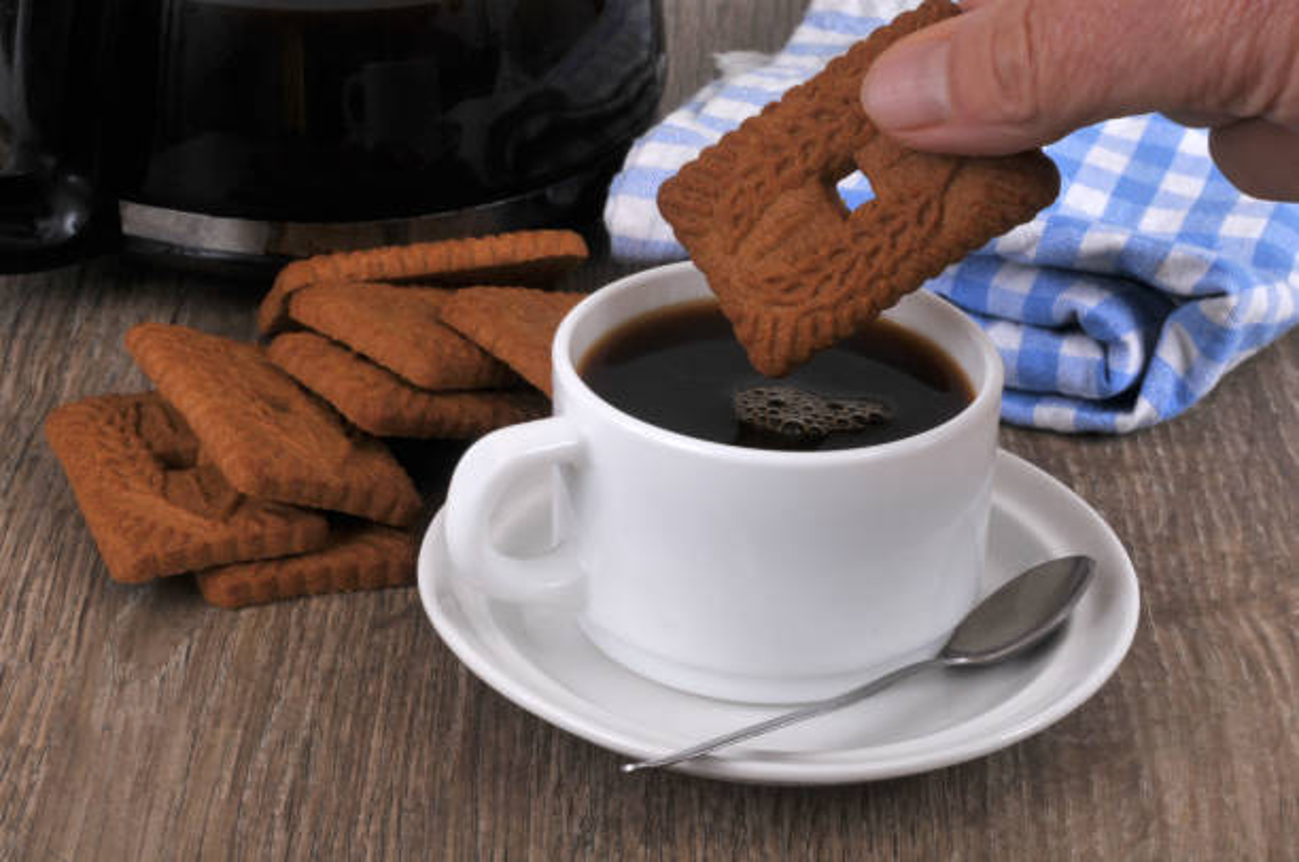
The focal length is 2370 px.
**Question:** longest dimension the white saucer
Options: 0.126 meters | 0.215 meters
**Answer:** 0.126 meters

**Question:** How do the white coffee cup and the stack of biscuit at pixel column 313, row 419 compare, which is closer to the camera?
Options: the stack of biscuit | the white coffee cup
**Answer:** the white coffee cup

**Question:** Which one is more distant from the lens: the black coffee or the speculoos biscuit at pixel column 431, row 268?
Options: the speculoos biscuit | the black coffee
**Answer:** the speculoos biscuit

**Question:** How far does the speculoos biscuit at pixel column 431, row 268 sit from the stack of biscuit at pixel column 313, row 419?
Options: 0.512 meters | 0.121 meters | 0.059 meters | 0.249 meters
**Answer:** 0.059 meters

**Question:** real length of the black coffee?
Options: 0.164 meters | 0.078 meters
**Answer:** 0.078 meters

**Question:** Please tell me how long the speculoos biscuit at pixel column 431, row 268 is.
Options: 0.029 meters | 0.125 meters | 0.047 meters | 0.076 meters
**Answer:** 0.076 meters

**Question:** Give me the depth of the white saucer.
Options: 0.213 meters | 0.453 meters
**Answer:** 0.453 meters

